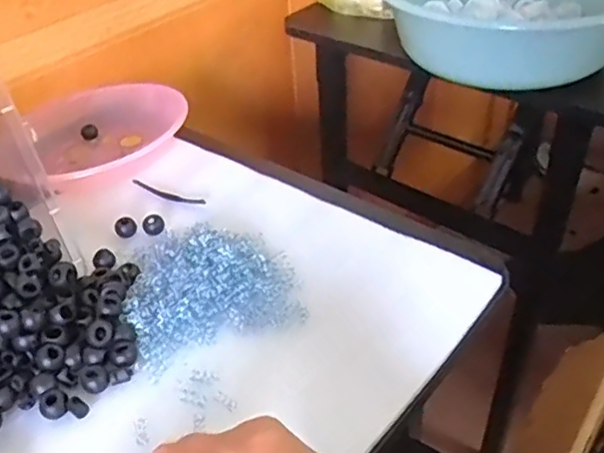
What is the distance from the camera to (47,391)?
1.241 feet

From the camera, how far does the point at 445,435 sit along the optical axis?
3.792ft

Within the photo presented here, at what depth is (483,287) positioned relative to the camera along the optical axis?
1.393 feet

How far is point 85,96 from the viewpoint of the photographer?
63.3 centimetres

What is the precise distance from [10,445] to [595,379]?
50.0 cm

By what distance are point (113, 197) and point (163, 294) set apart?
5.98 inches

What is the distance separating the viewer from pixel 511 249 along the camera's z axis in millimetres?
837

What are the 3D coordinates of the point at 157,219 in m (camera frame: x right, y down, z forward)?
(-0.120, -0.006, 0.505)

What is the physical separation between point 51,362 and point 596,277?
1.02m

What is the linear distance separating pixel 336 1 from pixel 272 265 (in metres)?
0.54

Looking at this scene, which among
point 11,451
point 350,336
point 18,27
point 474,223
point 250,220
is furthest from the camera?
point 474,223

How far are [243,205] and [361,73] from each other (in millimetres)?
716

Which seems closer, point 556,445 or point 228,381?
point 228,381

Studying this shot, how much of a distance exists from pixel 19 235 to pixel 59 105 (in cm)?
24.1

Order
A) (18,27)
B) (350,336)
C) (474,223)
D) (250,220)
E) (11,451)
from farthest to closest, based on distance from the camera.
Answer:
(474,223), (18,27), (250,220), (350,336), (11,451)

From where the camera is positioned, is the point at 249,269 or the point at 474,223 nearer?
the point at 249,269

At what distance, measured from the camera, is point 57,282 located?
0.42 meters

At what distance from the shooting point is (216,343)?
41.1cm

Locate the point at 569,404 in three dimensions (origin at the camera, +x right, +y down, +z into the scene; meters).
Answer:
(0.248, 0.166, 0.588)

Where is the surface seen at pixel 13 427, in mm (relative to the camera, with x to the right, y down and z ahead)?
(-176, 123, 368)

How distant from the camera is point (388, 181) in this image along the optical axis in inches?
36.43

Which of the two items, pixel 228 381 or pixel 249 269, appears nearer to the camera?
pixel 228 381

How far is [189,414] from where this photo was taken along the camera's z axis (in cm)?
37.0
